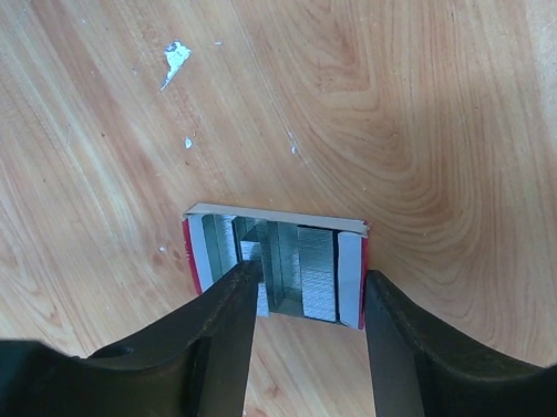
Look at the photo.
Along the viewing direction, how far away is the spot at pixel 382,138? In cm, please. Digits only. 12.8
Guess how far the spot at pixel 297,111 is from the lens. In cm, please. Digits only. 13.5
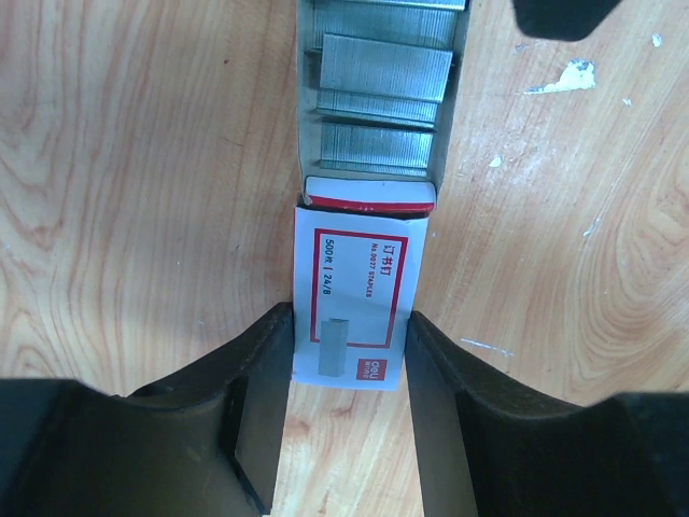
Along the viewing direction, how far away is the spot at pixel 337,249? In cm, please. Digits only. 12.3
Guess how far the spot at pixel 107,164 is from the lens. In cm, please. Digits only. 12.4
